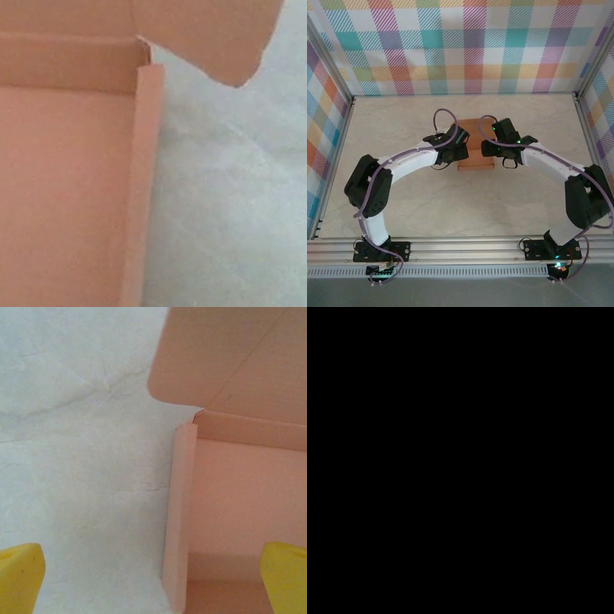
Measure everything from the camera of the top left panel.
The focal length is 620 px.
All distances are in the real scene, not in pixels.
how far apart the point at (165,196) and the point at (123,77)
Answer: around 4.1 centimeters
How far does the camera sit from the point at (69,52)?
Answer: around 17.4 centimeters
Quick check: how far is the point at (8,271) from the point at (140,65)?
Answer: around 8.0 centimeters
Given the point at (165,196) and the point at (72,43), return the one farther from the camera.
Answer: the point at (165,196)
